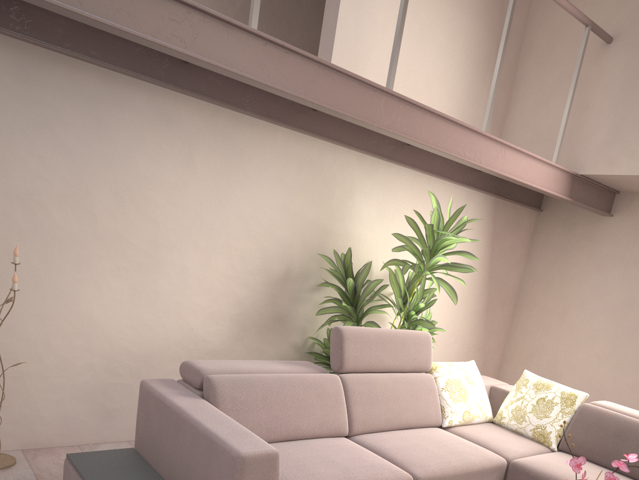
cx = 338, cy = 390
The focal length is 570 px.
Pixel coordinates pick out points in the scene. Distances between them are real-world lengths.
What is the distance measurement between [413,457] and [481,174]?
295cm

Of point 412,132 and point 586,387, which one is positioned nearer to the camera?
point 412,132

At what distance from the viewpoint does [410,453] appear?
298cm

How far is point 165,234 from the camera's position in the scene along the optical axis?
328 centimetres

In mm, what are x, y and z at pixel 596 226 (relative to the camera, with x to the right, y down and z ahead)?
(2283, -1459, 5014)

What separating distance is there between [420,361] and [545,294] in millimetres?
2457

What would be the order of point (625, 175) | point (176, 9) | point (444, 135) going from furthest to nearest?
point (625, 175) > point (444, 135) > point (176, 9)

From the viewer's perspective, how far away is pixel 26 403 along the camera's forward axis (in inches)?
121

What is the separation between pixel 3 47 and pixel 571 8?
3.49 metres

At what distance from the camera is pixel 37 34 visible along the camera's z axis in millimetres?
2628

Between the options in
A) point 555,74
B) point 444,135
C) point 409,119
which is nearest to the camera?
point 409,119

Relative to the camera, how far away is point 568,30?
4462 mm

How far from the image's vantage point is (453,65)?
4.37m

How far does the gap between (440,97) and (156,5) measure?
270cm

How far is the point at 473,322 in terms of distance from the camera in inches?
209

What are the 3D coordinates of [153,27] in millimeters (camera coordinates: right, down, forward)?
(-754, -1475, 2299)

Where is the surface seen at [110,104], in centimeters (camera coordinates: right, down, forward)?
(-117, -148, 291)

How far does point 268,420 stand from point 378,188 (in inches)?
88.1

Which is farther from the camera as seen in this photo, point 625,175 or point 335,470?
point 625,175

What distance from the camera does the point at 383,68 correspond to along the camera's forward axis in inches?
157

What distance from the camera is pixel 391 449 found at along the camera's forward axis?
2.99 meters

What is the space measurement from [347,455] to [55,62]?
92.8 inches
